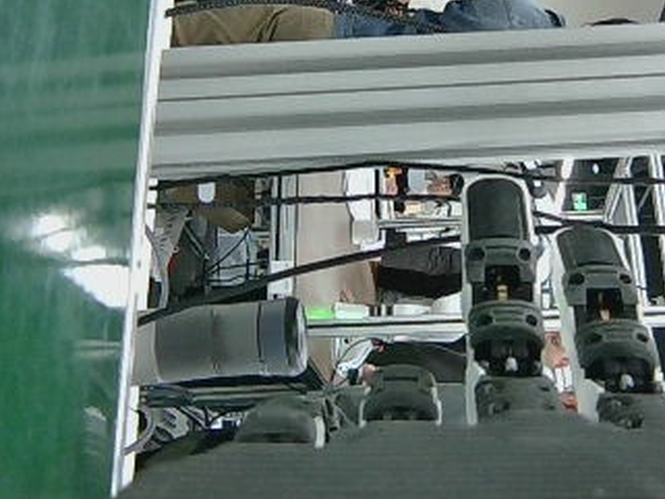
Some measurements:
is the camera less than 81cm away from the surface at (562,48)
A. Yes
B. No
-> A.
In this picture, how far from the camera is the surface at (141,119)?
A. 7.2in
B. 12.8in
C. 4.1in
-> B.
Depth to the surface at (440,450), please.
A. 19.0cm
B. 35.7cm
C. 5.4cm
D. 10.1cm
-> D.
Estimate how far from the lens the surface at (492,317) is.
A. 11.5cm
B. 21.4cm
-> B.
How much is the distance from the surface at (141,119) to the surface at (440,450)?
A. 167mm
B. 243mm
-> B.
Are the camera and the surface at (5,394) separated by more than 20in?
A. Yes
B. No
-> B.
